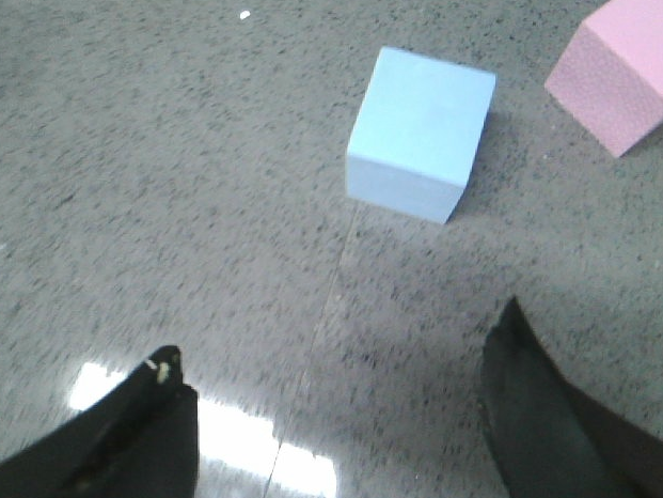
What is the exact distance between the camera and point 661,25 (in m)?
0.26

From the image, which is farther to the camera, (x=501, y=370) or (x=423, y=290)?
(x=423, y=290)

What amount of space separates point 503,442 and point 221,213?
0.23 metres

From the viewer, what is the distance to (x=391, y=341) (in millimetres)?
282

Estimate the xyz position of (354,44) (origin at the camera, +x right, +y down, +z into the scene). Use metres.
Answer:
(0.015, -0.128, 0.328)

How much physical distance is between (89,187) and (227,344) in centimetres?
12.6

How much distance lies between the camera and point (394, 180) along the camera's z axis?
0.26 m

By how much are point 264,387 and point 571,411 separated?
215 mm

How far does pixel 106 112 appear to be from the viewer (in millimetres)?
321

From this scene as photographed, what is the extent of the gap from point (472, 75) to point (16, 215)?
0.27 m

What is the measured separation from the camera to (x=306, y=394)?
0.28 metres

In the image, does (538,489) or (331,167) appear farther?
(331,167)

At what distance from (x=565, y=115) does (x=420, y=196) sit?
112mm

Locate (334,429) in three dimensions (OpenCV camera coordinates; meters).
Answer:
(0.002, 0.092, 0.273)

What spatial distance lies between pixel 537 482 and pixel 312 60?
11.30 inches

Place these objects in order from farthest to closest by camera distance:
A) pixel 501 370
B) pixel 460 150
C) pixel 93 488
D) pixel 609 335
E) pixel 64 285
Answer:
1. pixel 64 285
2. pixel 609 335
3. pixel 460 150
4. pixel 501 370
5. pixel 93 488

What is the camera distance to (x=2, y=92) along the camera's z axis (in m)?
0.33

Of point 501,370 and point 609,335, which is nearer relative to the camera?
point 501,370

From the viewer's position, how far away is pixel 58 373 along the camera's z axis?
28.6 centimetres

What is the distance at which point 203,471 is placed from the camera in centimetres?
27.1

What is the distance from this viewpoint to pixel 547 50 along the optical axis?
0.32m

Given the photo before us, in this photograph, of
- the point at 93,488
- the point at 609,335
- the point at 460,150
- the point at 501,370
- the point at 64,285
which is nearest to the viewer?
the point at 93,488

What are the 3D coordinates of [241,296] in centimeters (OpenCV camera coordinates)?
(-5.0, 2.6, 29.2)
